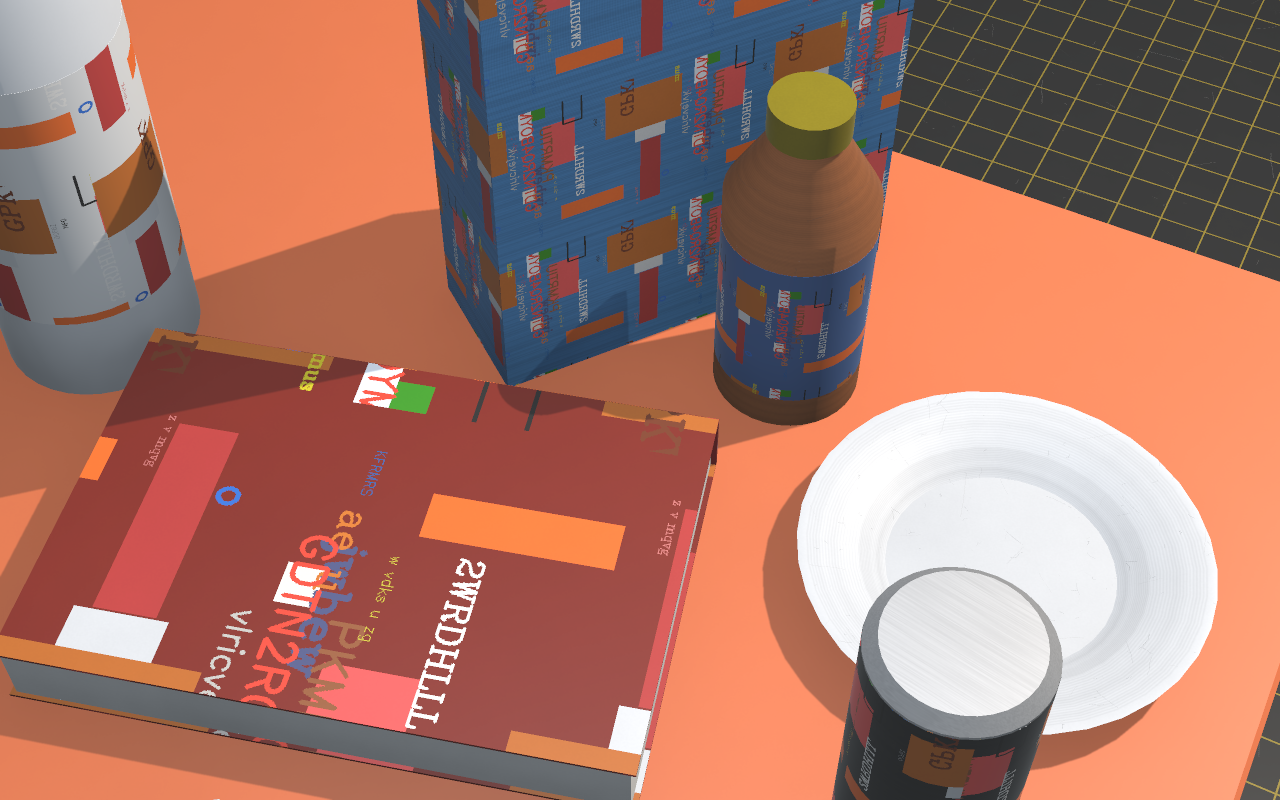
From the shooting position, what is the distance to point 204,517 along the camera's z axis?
638 mm

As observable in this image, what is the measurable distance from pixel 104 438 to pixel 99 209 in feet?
0.271

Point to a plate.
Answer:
[1024,527]

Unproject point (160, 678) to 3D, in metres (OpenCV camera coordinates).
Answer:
(-0.156, 0.091, 0.597)

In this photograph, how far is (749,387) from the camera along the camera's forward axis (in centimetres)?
69.0

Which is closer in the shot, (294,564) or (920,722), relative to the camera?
(920,722)

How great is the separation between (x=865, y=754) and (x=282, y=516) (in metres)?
0.239

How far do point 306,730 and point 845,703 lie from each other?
18.1cm

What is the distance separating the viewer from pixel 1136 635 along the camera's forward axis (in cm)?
62.8

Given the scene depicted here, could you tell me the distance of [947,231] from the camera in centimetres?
76.9

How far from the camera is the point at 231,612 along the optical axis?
613 millimetres

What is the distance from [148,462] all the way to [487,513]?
12.4 cm

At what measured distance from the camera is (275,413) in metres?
0.669

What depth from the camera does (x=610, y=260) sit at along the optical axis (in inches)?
26.97

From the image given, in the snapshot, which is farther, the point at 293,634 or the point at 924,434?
the point at 924,434

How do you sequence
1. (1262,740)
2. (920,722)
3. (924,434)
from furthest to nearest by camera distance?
1. (1262,740)
2. (924,434)
3. (920,722)

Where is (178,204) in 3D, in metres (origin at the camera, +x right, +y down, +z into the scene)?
(-0.196, -0.083, 0.777)

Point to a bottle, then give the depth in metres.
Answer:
(796, 257), 0.631 metres

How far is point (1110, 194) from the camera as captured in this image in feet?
5.540
